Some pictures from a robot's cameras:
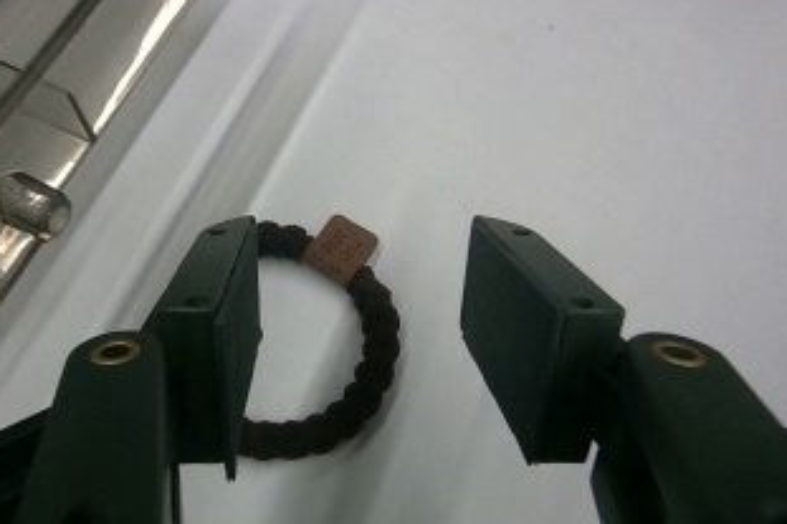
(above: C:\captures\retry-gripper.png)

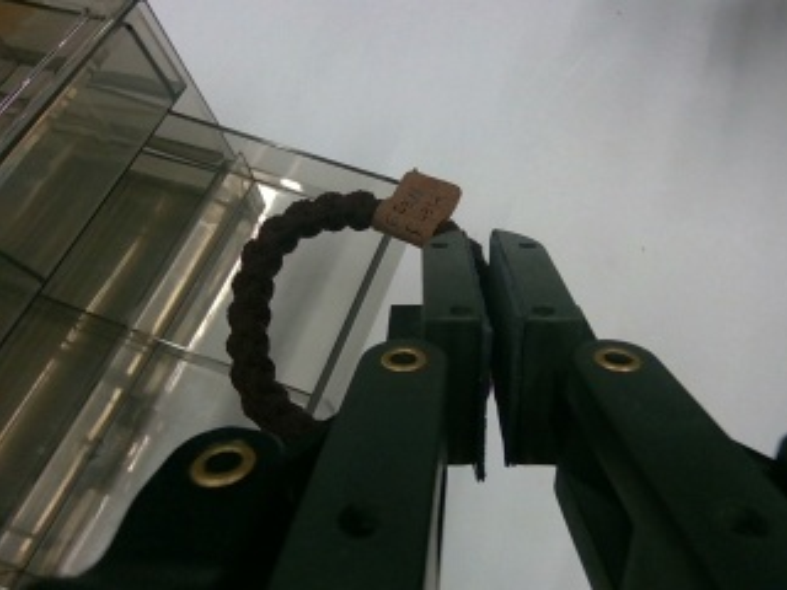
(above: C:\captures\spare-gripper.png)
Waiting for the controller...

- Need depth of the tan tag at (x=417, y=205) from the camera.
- 10.2 cm
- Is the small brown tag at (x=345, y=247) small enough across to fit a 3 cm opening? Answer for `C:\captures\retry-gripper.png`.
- Yes
